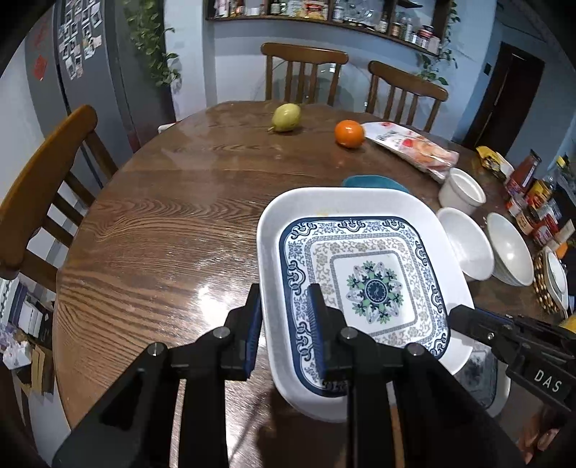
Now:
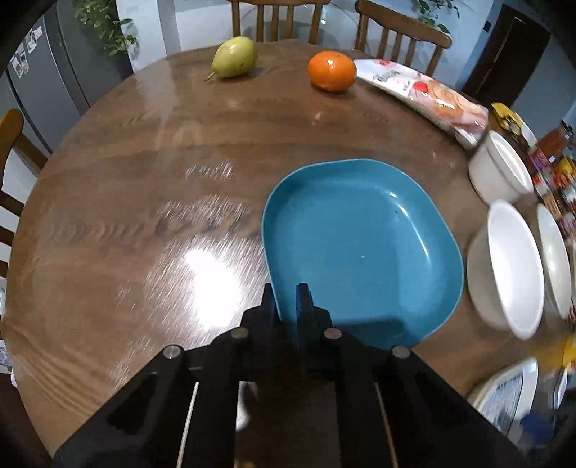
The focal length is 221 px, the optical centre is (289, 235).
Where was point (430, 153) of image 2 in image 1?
[410, 187]
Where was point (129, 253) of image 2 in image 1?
[231, 223]
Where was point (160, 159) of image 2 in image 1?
[246, 177]
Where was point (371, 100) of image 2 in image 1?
[375, 153]
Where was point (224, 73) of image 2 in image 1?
[280, 129]
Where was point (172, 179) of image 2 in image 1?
[258, 189]
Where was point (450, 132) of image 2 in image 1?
[427, 172]
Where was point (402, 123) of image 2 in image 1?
[393, 169]
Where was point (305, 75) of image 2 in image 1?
[332, 135]
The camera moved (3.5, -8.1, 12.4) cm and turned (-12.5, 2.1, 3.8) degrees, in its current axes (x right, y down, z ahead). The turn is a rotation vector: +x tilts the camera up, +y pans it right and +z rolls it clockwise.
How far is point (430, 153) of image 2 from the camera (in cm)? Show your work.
In image 1: (410, 187)
Lens distortion: too large to triangulate
Depth ~ 20.5 cm
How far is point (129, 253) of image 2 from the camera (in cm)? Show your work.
In image 1: (231, 223)
Lens distortion: too large to triangulate
Depth ~ 13.2 cm
